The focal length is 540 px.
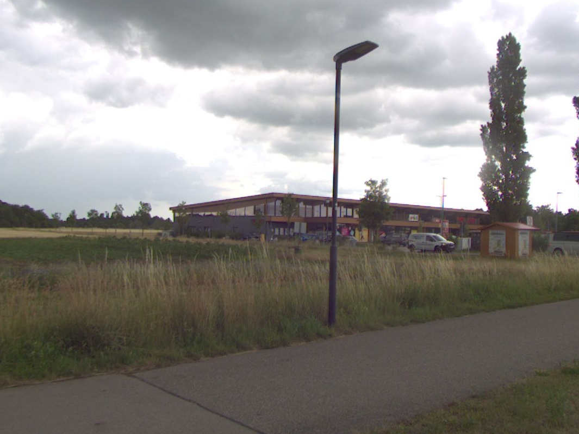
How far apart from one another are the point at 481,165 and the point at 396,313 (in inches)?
1527

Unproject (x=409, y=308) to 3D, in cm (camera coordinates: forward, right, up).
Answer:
(979, 215, -160)

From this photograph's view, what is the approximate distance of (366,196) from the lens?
55.2m

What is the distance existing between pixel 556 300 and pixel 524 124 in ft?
113

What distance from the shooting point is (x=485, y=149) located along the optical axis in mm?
44914

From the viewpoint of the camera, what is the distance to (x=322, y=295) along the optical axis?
342 inches

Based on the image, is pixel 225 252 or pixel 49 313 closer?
pixel 49 313

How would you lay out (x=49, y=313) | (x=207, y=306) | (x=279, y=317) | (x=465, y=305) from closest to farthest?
1. (x=49, y=313)
2. (x=207, y=306)
3. (x=279, y=317)
4. (x=465, y=305)

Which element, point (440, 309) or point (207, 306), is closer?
point (207, 306)

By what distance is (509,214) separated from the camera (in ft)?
145

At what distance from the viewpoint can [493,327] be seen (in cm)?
864

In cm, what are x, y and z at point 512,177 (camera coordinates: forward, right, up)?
(4438, 1803, 307)

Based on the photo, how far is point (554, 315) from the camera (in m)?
10.1

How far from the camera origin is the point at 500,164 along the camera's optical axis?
45.7 metres

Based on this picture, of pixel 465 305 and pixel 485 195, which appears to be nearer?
pixel 465 305

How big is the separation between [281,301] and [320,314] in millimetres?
694

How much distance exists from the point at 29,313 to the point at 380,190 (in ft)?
167

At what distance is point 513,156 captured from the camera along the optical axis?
4388 centimetres

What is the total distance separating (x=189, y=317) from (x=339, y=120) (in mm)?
3623

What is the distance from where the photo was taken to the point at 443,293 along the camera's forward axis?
439 inches

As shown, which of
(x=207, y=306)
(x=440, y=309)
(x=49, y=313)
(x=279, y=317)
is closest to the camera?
(x=49, y=313)

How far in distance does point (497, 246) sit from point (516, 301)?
26852 millimetres

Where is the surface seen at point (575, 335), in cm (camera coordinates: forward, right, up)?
(792, 413, -167)
